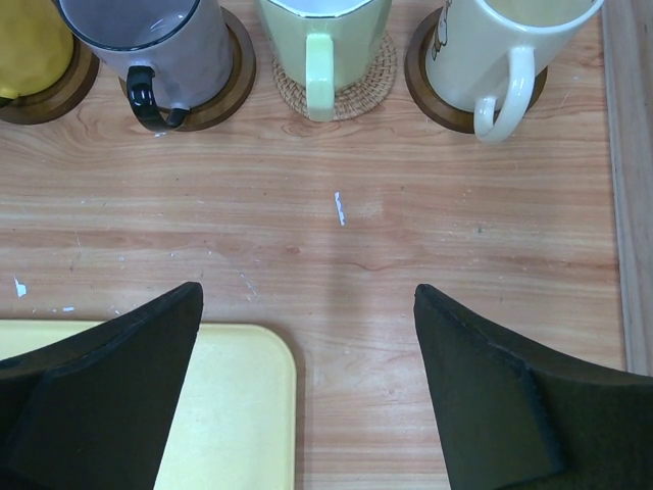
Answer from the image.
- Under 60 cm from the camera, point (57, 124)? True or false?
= True.
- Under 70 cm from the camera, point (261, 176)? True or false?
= True.
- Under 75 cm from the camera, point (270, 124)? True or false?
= True.
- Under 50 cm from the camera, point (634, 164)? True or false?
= True.
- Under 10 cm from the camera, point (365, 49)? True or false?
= False.
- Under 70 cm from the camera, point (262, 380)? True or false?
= True.
